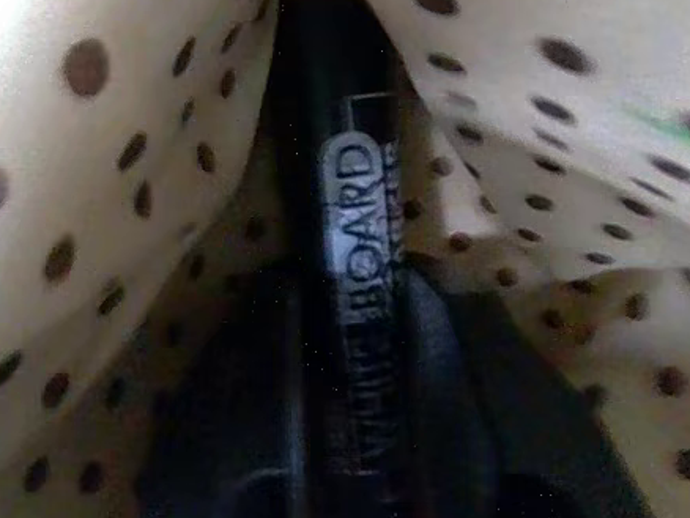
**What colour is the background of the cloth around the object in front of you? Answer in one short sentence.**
The cloth's background is cream.

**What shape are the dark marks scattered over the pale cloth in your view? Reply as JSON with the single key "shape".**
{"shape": "round"}

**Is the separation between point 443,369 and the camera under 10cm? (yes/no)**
Yes.

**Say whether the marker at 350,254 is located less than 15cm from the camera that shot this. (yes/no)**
Yes.

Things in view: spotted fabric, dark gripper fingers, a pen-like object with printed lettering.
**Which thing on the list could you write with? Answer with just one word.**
Pen

